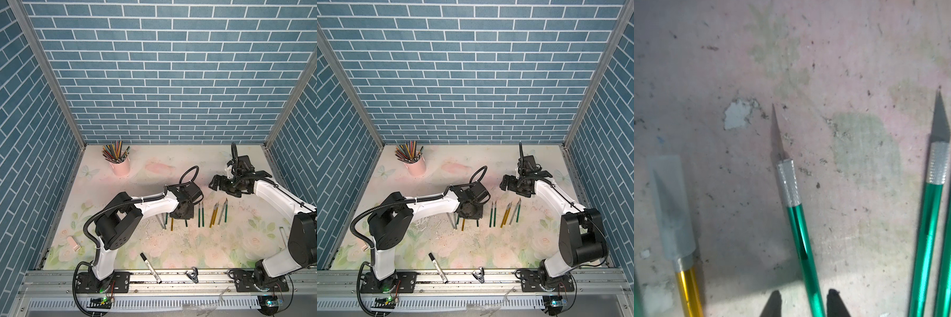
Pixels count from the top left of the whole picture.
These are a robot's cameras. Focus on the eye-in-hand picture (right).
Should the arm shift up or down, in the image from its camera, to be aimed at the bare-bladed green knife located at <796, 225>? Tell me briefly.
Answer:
Up, in the image.
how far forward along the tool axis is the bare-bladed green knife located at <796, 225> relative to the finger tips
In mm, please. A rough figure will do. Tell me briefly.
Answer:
I'd say 15mm.
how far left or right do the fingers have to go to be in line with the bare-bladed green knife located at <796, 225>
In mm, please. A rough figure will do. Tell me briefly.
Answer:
It's 4mm left.
